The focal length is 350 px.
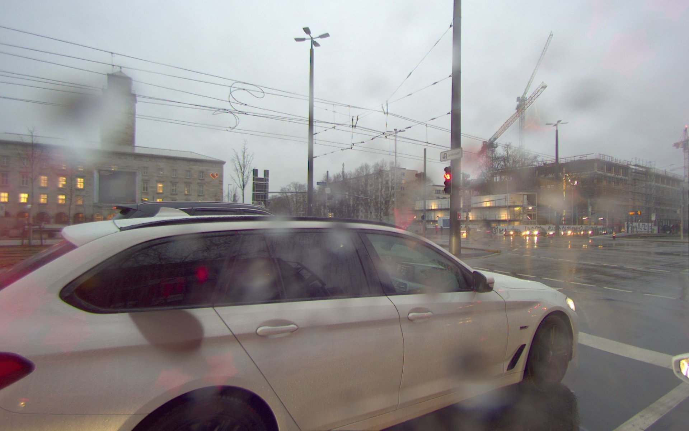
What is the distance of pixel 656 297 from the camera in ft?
22.5

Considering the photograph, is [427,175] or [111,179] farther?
[111,179]

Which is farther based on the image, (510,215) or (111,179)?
(510,215)

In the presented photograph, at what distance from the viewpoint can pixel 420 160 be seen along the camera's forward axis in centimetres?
1515

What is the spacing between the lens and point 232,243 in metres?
2.02

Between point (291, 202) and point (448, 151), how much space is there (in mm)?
13587

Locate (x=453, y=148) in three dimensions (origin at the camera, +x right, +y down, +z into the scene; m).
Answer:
(4.40, -2.75, 14.55)

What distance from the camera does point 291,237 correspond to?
2.20 metres

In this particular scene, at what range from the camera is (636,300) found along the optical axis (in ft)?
21.3

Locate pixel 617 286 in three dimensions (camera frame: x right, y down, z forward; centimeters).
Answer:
(599, 146, 784)

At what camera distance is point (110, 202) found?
46385 mm

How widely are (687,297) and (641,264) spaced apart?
5.05 meters

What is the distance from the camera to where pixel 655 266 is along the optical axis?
36.8ft

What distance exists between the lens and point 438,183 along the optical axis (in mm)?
15195

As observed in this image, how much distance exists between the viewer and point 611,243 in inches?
1466

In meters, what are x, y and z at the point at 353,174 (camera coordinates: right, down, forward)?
(0.44, -2.79, 23.48)

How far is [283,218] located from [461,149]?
13280mm

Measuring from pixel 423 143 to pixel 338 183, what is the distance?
9.47 meters

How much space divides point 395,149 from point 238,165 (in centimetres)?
1048

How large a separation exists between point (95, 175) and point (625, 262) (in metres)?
54.1

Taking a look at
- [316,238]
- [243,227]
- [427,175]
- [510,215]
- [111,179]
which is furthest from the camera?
[510,215]

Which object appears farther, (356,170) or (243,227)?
(356,170)

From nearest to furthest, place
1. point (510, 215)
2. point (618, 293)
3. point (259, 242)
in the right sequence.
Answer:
point (259, 242)
point (618, 293)
point (510, 215)
